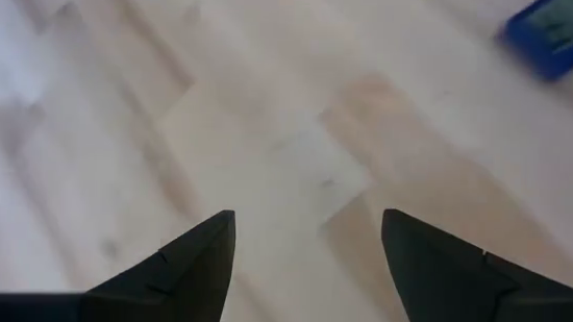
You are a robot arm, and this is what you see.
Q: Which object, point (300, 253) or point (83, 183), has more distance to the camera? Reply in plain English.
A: It's point (83, 183).
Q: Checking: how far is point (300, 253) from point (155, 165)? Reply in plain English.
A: Estimated: 4.8 inches.
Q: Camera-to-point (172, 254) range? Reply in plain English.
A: Somewhere near 2.8 inches.
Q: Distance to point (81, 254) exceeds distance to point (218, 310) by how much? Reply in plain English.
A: Point (81, 254) is farther by 6.4 inches.
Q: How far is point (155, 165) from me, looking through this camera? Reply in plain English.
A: It's roughly 9.2 inches from the lens.
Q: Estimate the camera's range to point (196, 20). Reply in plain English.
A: Maybe 9.2 inches.
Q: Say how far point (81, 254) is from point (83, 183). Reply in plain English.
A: My estimate is 2.1 inches.
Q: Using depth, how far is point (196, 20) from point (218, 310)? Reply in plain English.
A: Straight line: 8.1 inches.
